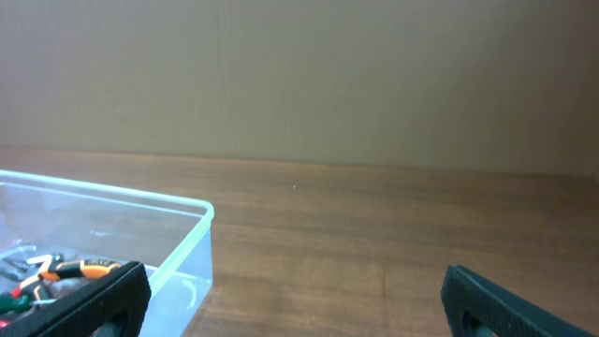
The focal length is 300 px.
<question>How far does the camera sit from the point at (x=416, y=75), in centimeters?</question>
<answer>54.7</answer>
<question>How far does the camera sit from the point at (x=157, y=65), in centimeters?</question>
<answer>59.3</answer>
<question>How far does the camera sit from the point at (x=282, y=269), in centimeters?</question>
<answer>36.2</answer>
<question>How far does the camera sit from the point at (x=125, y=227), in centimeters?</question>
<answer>34.6</answer>
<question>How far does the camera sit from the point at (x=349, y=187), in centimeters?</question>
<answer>54.6</answer>
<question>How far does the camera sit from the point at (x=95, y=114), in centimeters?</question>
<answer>65.5</answer>
